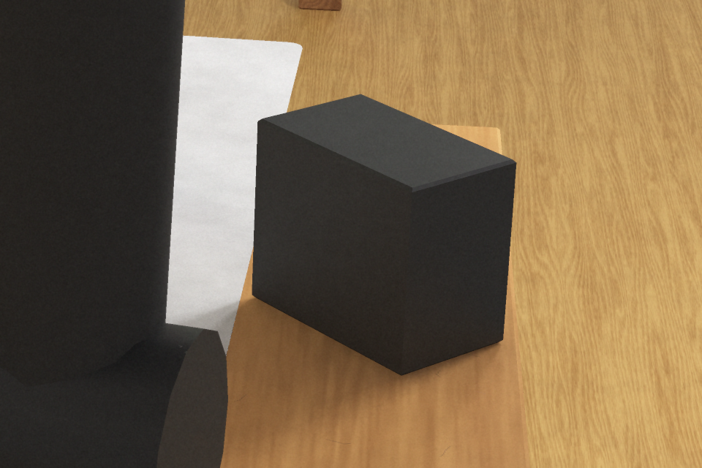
Q: distance between the spot at (507, 191) and the block at (382, 231), in inches? -> 2.4
How far is the spot at (45, 114) from me, looking through this camera, in inches? -> 28.0
The spot at (171, 295) or the spot at (20, 45): which one is farther away from the camera? -> spot at (171, 295)
Please determine how far apart the spot at (20, 45) and the spot at (45, 114) are. Use inches. -> 0.8
Does the spot at (507, 191) fall at a range of less than 110 in from the camera? (Y/N) -> Y
